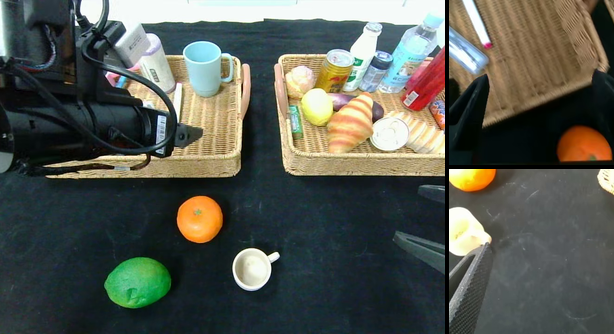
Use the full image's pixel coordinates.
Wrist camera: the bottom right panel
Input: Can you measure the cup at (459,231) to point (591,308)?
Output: 18.5 cm
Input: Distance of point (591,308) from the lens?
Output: 23.5 cm or so.
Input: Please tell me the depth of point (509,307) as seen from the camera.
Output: I'd estimate 26.3 cm.
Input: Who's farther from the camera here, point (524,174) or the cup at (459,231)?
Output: Point (524,174) is farther.
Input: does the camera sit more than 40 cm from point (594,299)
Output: No
